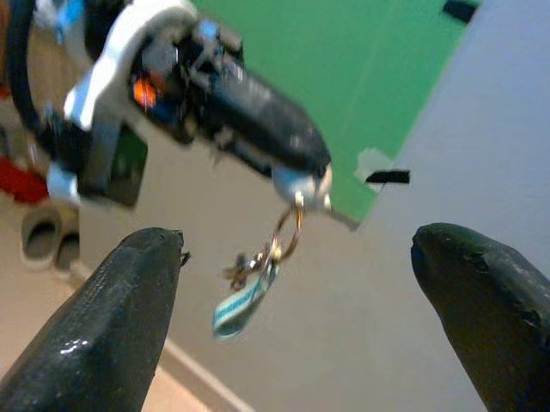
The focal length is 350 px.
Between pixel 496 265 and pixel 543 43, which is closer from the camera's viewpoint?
pixel 496 265

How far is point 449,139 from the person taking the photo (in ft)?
1.329

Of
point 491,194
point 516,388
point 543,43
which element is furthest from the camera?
point 491,194

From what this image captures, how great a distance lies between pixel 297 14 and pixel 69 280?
38.56 inches

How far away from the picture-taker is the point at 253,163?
189 mm

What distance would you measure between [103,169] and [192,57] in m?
0.063

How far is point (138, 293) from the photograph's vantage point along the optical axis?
0.229 feet

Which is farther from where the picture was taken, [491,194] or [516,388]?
[491,194]

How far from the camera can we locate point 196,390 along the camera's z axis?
0.872 meters

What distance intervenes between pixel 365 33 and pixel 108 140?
0.358 m

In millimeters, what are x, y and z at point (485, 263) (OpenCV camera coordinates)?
(44, 13, 72)

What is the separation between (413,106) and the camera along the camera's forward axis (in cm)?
41.2

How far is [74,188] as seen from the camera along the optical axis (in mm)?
153

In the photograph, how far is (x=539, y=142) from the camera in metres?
0.364

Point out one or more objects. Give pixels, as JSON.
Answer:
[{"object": "keys", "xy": [249, 292]}]

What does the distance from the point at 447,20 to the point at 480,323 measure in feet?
1.290

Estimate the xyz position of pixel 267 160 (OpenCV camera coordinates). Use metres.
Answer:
(-0.002, -0.019, 0.155)

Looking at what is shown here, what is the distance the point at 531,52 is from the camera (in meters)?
0.343
